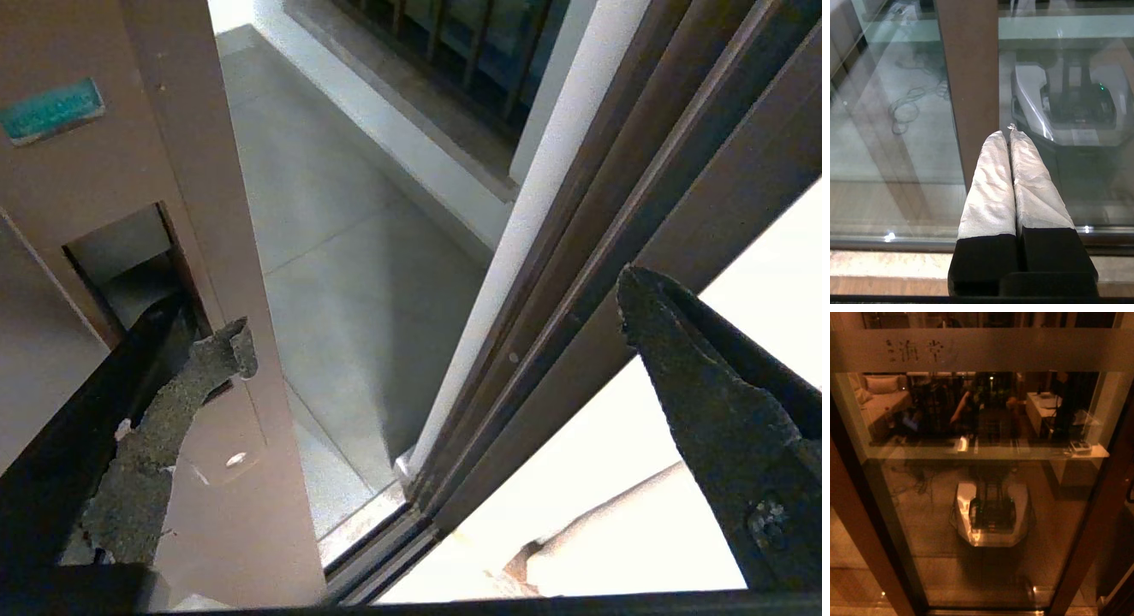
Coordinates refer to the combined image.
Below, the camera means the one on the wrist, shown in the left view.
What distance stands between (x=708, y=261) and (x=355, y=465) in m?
0.976

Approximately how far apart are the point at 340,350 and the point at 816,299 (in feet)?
3.448

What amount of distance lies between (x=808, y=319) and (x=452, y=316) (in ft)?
3.432

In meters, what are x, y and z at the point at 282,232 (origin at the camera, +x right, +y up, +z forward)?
(-0.333, 0.196, 1.419)

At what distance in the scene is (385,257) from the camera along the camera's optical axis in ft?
4.694

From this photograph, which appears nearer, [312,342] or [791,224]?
[791,224]

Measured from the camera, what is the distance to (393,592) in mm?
1054

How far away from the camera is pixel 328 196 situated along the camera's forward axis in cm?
149.3

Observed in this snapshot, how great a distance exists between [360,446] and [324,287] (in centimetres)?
40.2

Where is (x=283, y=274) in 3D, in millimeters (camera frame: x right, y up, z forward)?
(-318, 82, 1365)

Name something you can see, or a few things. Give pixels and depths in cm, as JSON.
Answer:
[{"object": "balcony floor", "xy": [333, 257], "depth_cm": 140.8}]

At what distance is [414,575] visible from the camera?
1.090 metres

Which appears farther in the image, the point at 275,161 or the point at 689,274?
the point at 275,161

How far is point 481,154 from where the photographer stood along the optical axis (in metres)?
1.210

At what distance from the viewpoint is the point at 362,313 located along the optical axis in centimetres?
135.2

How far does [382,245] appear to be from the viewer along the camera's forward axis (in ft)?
4.755

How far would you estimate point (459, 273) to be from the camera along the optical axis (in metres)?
1.444
